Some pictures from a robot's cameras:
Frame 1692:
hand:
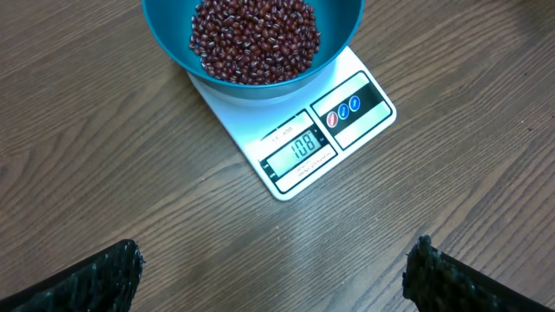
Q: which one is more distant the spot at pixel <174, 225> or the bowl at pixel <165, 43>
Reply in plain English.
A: Between the spot at pixel <174, 225> and the bowl at pixel <165, 43>, the greater distance from the camera belongs to the spot at pixel <174, 225>.
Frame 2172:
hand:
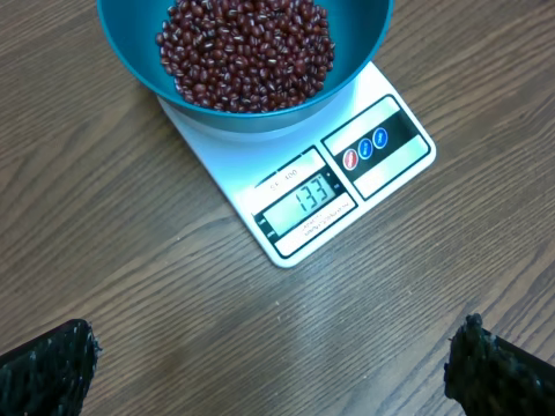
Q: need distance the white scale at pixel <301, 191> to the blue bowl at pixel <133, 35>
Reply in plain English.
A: The Euclidean distance from the white scale at pixel <301, 191> to the blue bowl at pixel <133, 35> measures 14.8 cm.
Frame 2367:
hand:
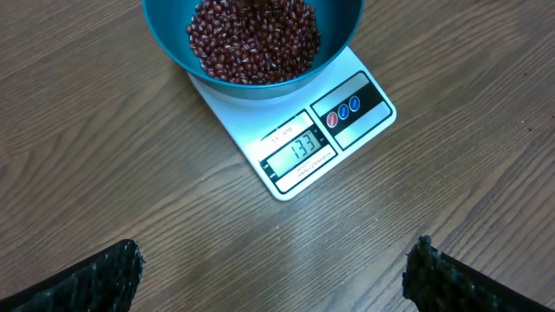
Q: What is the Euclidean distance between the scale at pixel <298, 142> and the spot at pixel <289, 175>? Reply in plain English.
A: The vector from the scale at pixel <298, 142> to the spot at pixel <289, 175> has a length of 3.3 cm.
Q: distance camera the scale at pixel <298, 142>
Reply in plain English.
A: The scale at pixel <298, 142> has a depth from the camera of 27.2 cm.
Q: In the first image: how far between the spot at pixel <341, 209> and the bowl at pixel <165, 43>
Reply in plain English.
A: The distance separating the spot at pixel <341, 209> and the bowl at pixel <165, 43> is roughly 21.1 cm.
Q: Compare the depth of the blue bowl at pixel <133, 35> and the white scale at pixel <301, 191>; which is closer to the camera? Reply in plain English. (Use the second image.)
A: Checking the blue bowl at pixel <133, 35> against the white scale at pixel <301, 191>, the one with less depth is the blue bowl.
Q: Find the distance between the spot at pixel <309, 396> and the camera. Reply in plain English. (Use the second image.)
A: The z-distance from the camera to the spot at pixel <309, 396> is 26.0 cm.
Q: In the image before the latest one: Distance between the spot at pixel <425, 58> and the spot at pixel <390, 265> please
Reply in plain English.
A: Between the spot at pixel <425, 58> and the spot at pixel <390, 265>, the distance is 18.0 cm.
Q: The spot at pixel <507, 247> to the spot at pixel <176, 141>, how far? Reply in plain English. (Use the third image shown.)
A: In the real scene, the spot at pixel <507, 247> and the spot at pixel <176, 141> are separated by 34.7 cm, point to point.
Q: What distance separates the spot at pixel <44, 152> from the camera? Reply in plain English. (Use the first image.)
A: The camera sees the spot at pixel <44, 152> at a depth of 28.3 cm.
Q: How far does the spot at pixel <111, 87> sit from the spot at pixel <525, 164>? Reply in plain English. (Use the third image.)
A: The distance from the spot at pixel <525, 164> to the spot at pixel <111, 87> is 44.5 cm.
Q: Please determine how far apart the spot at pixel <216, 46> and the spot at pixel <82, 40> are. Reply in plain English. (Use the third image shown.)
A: The actual distance between the spot at pixel <216, 46> and the spot at pixel <82, 40> is close to 17.5 cm.
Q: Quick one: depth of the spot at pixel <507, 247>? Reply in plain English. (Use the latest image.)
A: Looking through the camera, the spot at pixel <507, 247> is about 27.5 cm away.
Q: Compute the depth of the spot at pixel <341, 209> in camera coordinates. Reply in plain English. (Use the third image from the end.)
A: The spot at pixel <341, 209> has a depth from the camera of 27.9 cm.
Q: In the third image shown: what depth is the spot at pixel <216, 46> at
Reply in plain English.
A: The z-distance from the camera to the spot at pixel <216, 46> is 25.2 cm.
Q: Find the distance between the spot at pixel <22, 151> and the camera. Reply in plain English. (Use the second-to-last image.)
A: From the lens, the spot at pixel <22, 151> is about 29.4 cm away.
